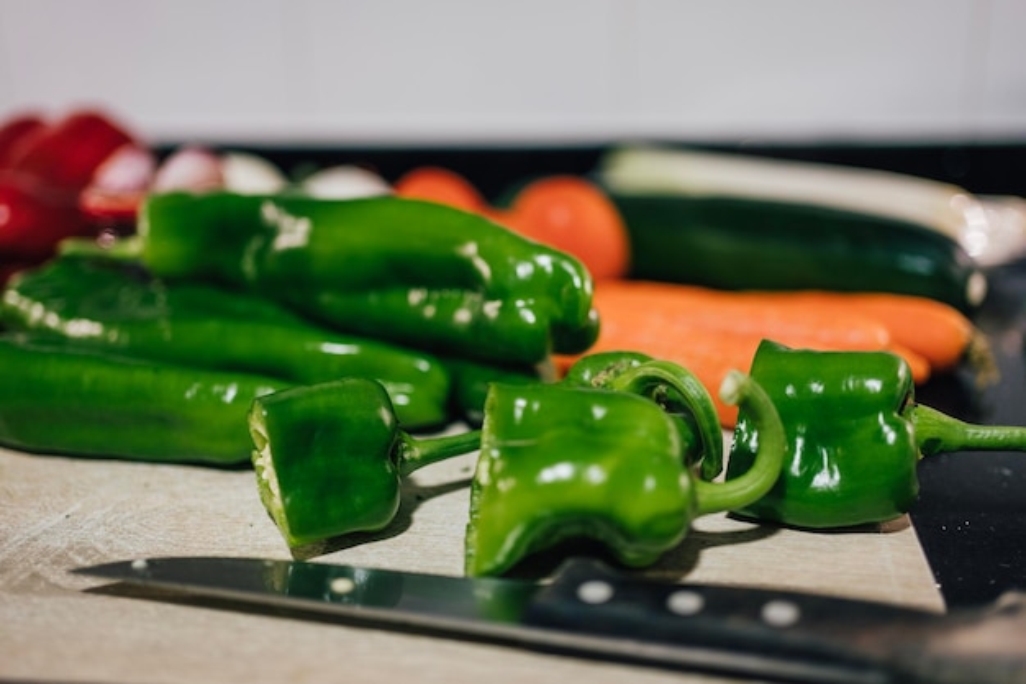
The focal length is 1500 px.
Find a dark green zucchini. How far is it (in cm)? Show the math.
Location: (794, 248)
Edges: (626, 225), (980, 271)
Size in the image = √((980 − 626)² + (271 − 225)²) = 357 px
Physical size ≈ 14.8 cm
Depth = focal length × physical size ÷ size in the image = 1500 × 14.8 ÷ 357 = 62.2 cm
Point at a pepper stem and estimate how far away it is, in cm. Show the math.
Location: (764, 455)
Edges: (733, 509), (761, 386)
Size in the image = √((761 − 733)² + (509 − 386)²) = 126 px
Physical size ≈ 3.4 cm
Depth = focal length × physical size ÷ size in the image = 1500 × 3.4 ÷ 126 = 40.5 cm
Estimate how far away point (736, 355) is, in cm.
50.9
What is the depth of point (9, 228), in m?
0.58
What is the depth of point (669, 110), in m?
0.83
